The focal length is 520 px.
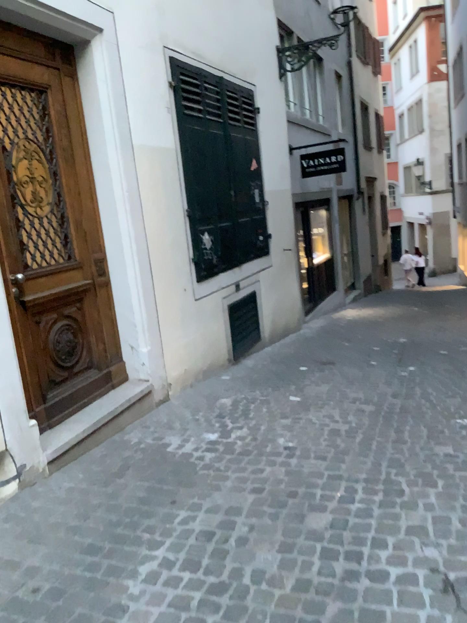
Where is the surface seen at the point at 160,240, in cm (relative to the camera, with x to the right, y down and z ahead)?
(-61, -54, 441)

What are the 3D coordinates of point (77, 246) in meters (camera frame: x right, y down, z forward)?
(-1.12, -0.43, 3.78)

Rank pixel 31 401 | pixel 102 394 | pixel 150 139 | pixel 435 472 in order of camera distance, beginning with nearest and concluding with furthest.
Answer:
pixel 435 472
pixel 31 401
pixel 102 394
pixel 150 139

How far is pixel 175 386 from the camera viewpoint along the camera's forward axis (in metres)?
4.55

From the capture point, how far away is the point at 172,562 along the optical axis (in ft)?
7.16

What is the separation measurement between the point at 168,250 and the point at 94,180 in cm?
88

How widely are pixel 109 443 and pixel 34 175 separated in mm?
1837

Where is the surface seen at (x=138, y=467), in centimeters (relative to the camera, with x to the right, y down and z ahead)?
(-56, 98, 313)

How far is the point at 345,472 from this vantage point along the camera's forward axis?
2852 millimetres

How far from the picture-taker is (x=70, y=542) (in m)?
2.37

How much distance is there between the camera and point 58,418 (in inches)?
136

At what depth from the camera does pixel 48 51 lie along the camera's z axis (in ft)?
11.5

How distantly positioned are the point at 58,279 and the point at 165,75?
213cm

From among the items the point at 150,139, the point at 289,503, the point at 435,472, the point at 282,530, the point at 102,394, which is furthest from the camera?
the point at 150,139

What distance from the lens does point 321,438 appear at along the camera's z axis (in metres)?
3.39

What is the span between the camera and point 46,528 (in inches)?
98.5

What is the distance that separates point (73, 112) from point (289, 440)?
109 inches

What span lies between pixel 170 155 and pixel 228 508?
3123mm

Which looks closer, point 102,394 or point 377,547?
point 377,547

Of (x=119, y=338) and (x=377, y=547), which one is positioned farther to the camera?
(x=119, y=338)

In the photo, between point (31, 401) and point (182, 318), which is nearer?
point (31, 401)

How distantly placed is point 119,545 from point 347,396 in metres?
2.42

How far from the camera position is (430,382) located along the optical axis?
14.7 ft
